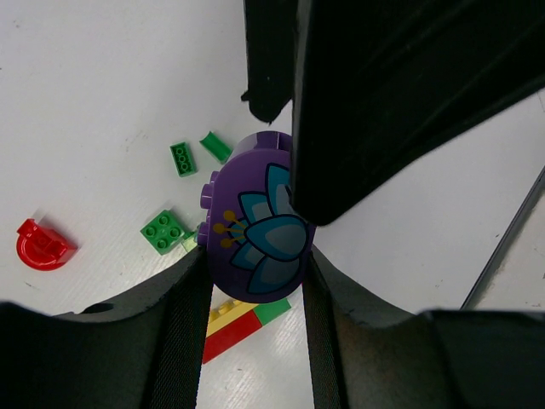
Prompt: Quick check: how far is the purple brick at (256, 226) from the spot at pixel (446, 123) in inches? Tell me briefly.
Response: About 2.8 in.

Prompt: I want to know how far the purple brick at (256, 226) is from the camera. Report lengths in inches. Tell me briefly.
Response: Approximately 4.8 in.

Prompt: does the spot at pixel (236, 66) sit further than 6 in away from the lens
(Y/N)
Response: Y

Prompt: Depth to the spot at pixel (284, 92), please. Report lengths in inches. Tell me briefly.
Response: Maybe 6.3 in.

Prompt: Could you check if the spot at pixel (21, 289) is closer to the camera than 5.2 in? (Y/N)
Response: N

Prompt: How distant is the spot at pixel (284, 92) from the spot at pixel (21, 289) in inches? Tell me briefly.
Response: Looks like 12.9 in.

